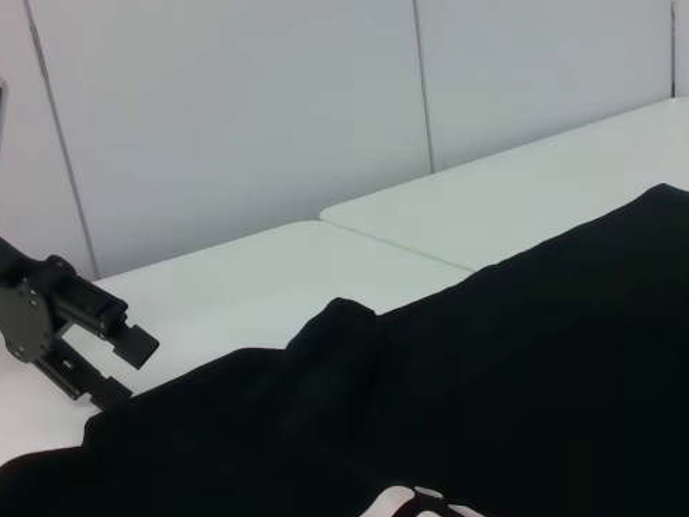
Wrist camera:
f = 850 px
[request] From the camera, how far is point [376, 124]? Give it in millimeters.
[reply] Roughly 944 millimeters
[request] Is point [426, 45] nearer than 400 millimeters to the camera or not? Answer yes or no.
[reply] No
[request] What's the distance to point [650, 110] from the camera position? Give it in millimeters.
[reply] Roughly 1122 millimeters
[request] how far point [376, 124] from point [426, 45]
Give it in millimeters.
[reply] Roughly 106 millimeters
